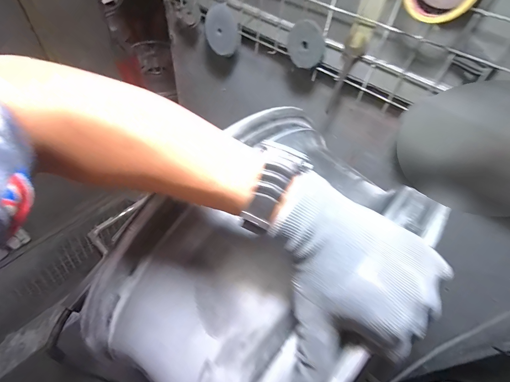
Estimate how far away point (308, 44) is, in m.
0.57
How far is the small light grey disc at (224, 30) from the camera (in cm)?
69.4
